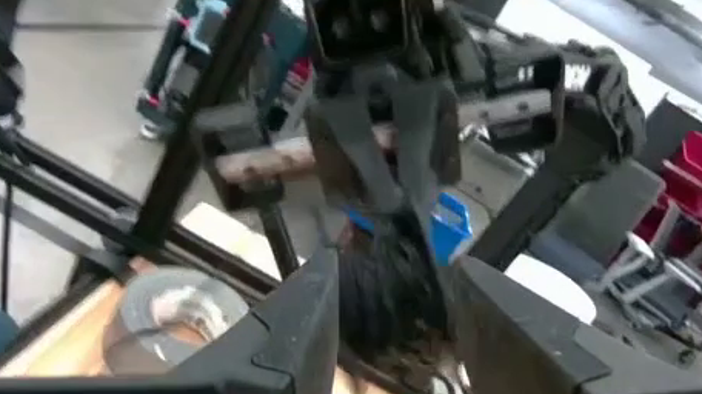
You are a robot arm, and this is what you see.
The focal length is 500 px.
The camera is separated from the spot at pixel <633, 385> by 5.7 centimetres.
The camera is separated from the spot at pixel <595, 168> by 50.6 centimetres.
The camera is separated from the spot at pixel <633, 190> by 269.0 centimetres.
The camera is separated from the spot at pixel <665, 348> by 366.7 centimetres.
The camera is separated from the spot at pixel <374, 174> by 20.7 centimetres.
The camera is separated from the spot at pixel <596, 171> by 50.7 centimetres.
